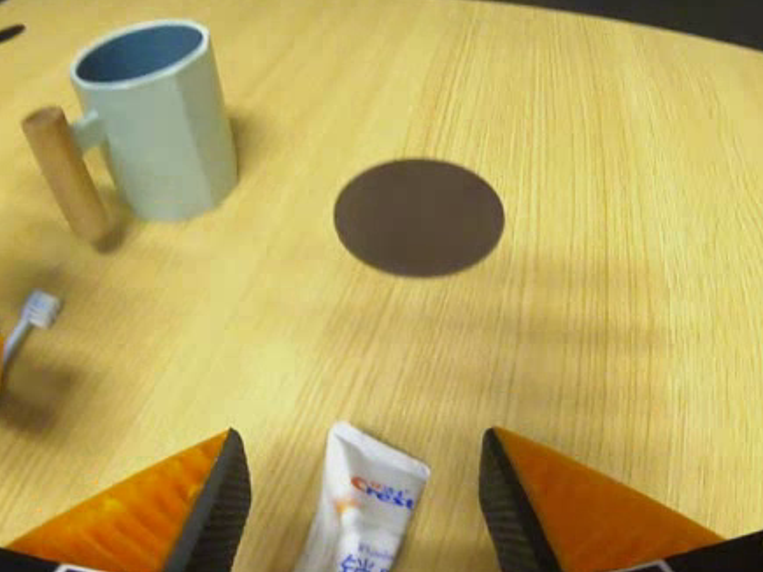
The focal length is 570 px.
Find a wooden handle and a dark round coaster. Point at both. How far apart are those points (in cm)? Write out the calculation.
Wooden handle: at (49, 139), depth: about 21.1 cm
Dark round coaster: at (416, 204), depth: about 29.3 cm
Difference across the image: about 16.3 cm
Depth difference = 29.3 - 21.1 = 8.2 cm
Straight-line distance = sqrt(difference across the image^2 + depth difference^2) = sqrt(16.3^2 + 8.2^2) = 18.2 cm
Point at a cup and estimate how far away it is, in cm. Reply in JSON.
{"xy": [144, 99], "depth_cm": 23.6}
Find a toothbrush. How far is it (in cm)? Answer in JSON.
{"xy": [42, 306], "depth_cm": 24.3}
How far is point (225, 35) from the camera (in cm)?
46.1
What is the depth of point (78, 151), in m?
0.227
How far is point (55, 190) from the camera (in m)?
0.232
